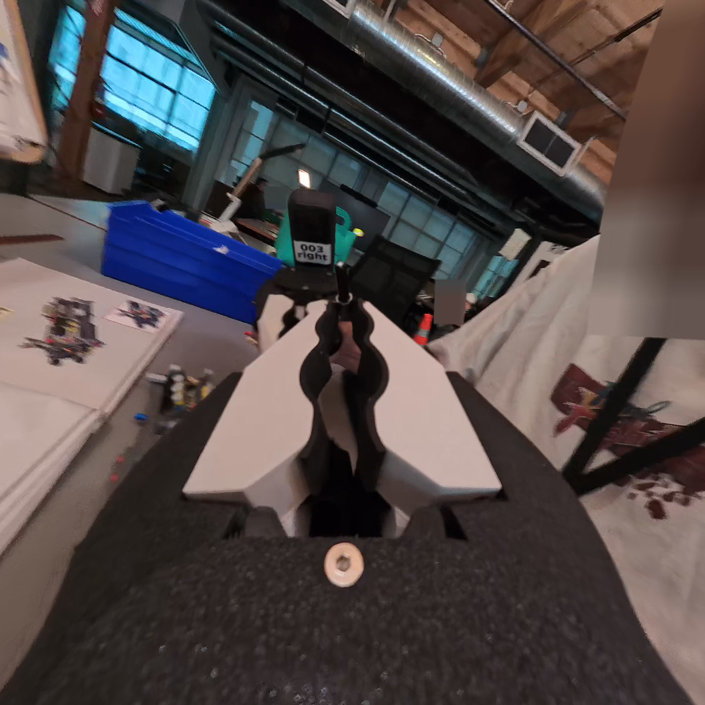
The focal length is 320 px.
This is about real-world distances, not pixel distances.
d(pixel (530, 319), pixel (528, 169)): 425 centimetres
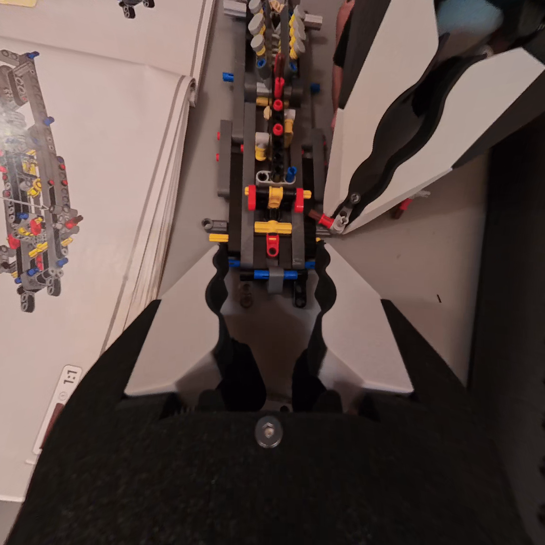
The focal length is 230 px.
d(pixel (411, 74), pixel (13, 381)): 26 centimetres
